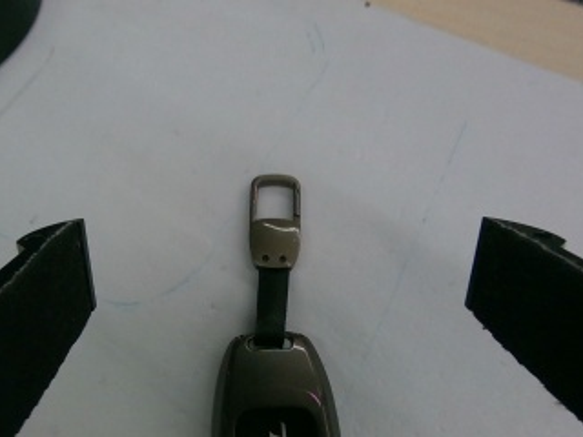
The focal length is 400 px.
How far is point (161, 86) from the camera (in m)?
0.200
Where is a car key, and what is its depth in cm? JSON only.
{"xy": [272, 392], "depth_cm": 12.6}
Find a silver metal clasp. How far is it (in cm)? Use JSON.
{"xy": [276, 232], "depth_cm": 15.9}
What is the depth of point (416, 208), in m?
0.169
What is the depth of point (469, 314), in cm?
15.1
